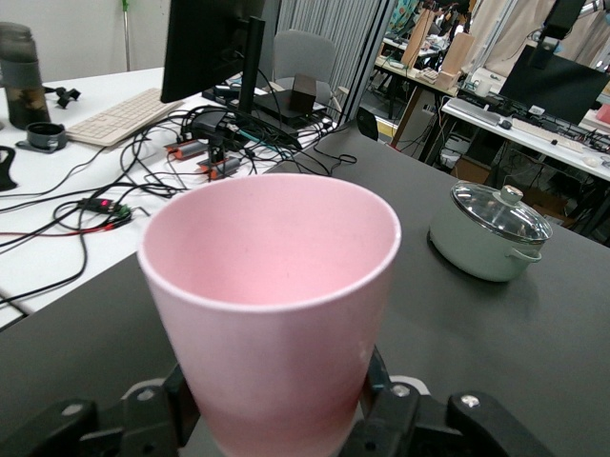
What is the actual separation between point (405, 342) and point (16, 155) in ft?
2.845

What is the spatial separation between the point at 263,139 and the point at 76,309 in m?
0.669

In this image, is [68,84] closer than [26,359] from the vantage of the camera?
No

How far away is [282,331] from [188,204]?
0.195ft

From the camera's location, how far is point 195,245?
12.3 cm

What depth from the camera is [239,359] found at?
0.085m

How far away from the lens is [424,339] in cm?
66.6

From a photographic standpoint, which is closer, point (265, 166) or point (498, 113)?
point (265, 166)

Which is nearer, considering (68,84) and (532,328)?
(532,328)

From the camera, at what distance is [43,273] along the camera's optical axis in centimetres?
56.4

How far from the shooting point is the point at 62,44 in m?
2.022

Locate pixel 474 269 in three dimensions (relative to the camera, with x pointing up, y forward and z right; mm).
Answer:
(-85, 831, 375)

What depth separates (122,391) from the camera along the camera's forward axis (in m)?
0.458

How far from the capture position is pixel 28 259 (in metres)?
0.577

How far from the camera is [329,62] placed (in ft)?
7.404

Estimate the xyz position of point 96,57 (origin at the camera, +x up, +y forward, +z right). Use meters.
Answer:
(1.056, 2.208, -1.275)

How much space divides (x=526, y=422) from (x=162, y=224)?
0.687 m

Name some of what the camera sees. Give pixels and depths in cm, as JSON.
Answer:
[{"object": "cup", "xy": [272, 285], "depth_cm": 15.1}]
